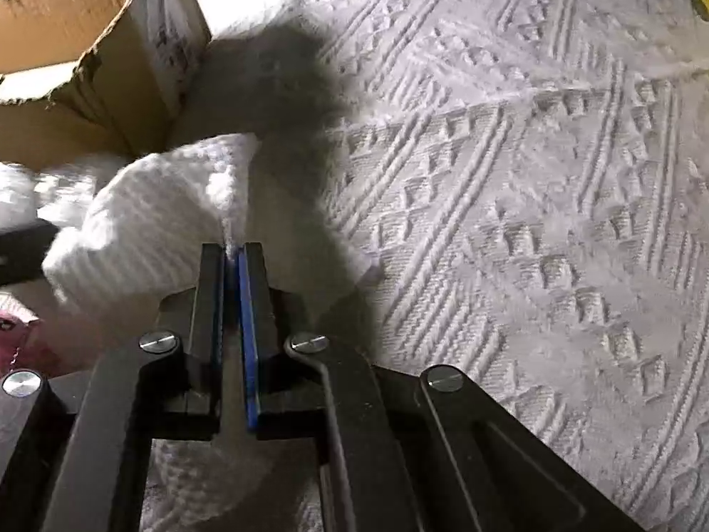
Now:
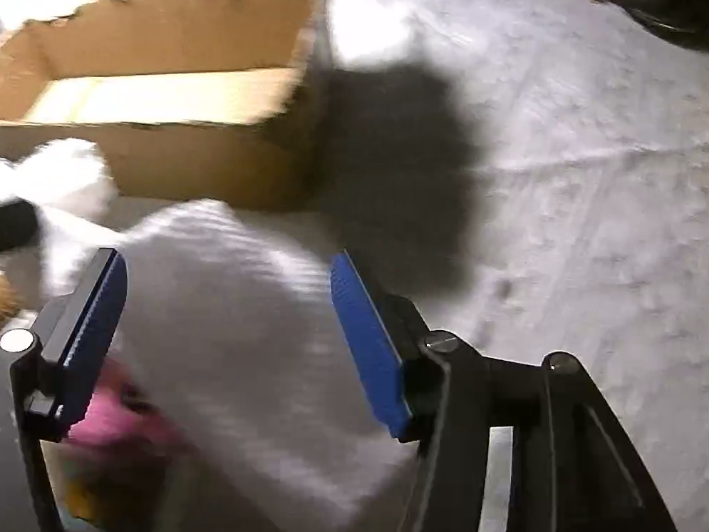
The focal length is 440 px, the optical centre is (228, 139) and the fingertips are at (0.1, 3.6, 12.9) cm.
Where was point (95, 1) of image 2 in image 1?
out of view
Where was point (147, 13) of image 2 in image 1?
[33, 7]
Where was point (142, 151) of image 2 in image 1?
out of view
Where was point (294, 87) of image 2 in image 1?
[87, 54]
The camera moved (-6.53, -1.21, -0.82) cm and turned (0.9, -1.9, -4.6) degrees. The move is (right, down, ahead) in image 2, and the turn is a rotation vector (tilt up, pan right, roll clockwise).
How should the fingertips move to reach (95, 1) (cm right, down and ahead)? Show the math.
Match in image 1: out of view, so can't triangulate
Depth by eye ~ 30.2 cm
Right of the camera ~ -9.8 cm
Down from the camera ~ -10.1 cm
From the fingertips = (right, down, depth) - fingertips = (-9.8, -10.1, 30.2) - (0.1, 3.6, 12.9) = (-9.9, -13.7, 17.3) cm
Is that point where the fingertips would close? no
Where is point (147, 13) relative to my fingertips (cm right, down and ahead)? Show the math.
Match in image 1: (33, 7)
Lens distortion: too large to triangulate
Depth by eye ~ 29.3 cm
Right of the camera ~ -5.6 cm
Down from the camera ~ -8.7 cm
From the fingertips = (right, down, depth) - fingertips = (-5.6, -8.7, 29.3) - (0.1, 3.6, 12.9) = (-5.7, -12.3, 16.4) cm
Is that point where the fingertips would close? no
